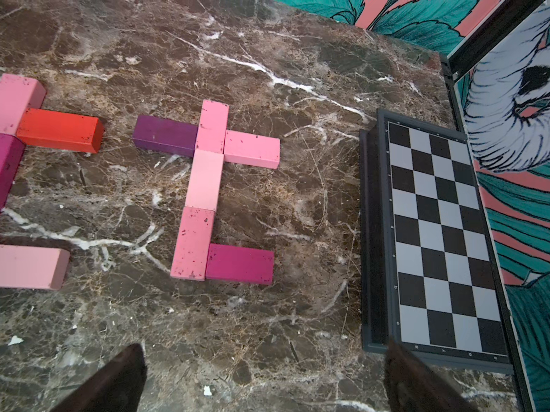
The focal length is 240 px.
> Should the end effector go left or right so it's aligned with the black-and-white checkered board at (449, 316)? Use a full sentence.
In this image, the black-and-white checkered board at (449, 316) sits on the gripper's right.
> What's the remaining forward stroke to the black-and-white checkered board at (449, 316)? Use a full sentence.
Projected onto the approach axis, the distance from the fingertips to the black-and-white checkered board at (449, 316) comes to 9.9cm.
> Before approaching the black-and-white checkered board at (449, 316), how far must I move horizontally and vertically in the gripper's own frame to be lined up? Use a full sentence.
To center the black-and-white checkered board at (449, 316) on the tool axis, the gripper moves 17.2cm right and 8.7cm down.
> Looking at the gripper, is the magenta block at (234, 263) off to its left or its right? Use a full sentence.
To center on the magenta block at (234, 263), the arm must translate left.
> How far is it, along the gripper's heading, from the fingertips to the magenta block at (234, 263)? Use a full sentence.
The forward offset of the magenta block at (234, 263) from the gripper's fingertips along the gripper's axis is 11.4cm.
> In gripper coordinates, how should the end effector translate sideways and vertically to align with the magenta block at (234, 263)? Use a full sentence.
The sideways and vertical offset from the gripper's axis to the magenta block at (234, 263) is 2.8cm left and 4.3cm down.
